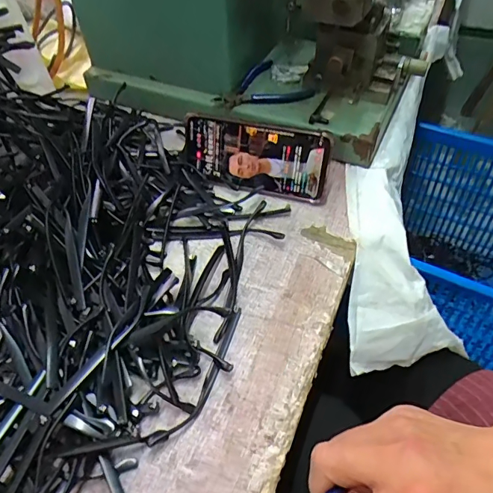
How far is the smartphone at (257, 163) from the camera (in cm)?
49.1
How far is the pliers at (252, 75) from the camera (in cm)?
58.4
